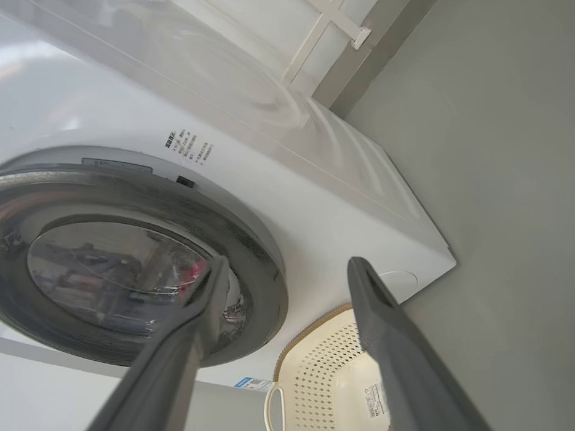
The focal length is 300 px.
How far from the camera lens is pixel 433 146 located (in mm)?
719

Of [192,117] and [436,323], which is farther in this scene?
[436,323]

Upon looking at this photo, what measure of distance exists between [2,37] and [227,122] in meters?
0.214

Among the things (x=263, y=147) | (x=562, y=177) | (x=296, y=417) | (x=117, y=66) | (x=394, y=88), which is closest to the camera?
(x=117, y=66)

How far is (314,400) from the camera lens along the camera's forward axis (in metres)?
0.611

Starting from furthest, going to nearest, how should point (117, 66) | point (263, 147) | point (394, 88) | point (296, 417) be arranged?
point (394, 88)
point (296, 417)
point (263, 147)
point (117, 66)

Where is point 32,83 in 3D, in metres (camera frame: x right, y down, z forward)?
(-0.248, -0.129, 0.289)

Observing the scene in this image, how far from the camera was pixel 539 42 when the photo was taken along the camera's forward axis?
59.2 cm

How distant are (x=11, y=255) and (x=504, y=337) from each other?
0.693 m

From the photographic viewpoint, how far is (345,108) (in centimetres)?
115.7

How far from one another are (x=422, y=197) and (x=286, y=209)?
40.4 cm

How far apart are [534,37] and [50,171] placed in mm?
834

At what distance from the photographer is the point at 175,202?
0.327m

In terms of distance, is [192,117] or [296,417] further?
[296,417]

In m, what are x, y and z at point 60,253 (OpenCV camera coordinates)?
(-0.343, 0.057, 0.438)

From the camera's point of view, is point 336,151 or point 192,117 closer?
point 192,117

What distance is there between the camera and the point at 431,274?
20.53 inches

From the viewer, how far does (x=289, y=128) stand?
47.8cm

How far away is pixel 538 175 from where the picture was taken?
487mm

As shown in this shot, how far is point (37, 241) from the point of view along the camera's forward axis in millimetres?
393

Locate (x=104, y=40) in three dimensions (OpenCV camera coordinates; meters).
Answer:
(-0.192, -0.183, 0.321)

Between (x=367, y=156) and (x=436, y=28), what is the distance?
1.752ft

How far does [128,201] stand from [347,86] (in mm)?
980
